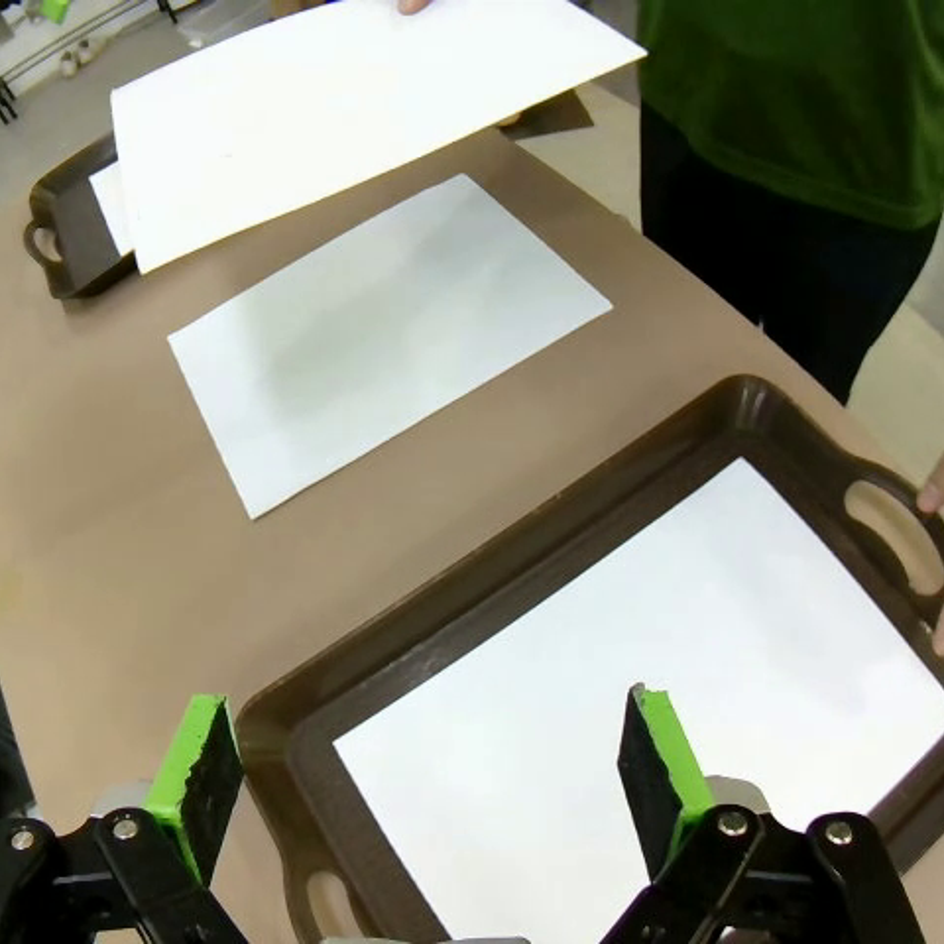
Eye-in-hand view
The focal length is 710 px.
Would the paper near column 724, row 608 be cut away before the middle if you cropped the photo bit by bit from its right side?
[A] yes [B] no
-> [A]
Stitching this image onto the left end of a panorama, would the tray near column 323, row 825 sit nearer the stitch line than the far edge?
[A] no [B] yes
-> [A]
